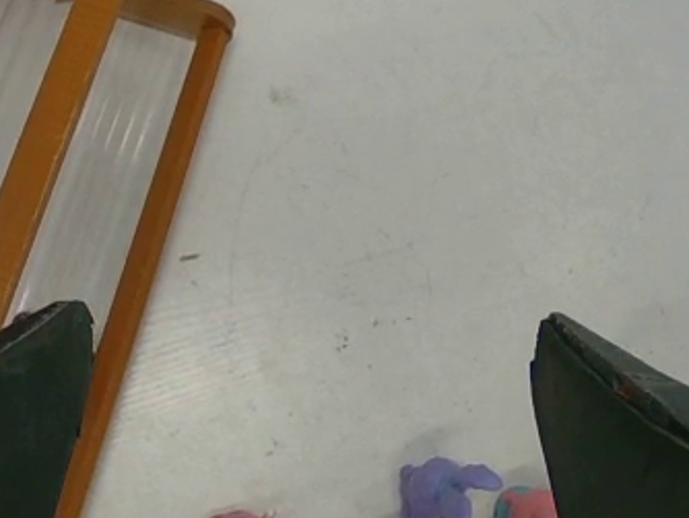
[request] In the direction the gripper is pointing, how far off is the purple-and-pink toy at (x=434, y=488)?
[a] 0.364 metres
[b] 0.189 metres
[c] 0.097 metres
[reply] [c] 0.097 metres
[request] Which side would I find the purple-and-pink toy at (x=434, y=488) on relative to my fingers, left or right?
[a] left
[b] right
[reply] [b] right
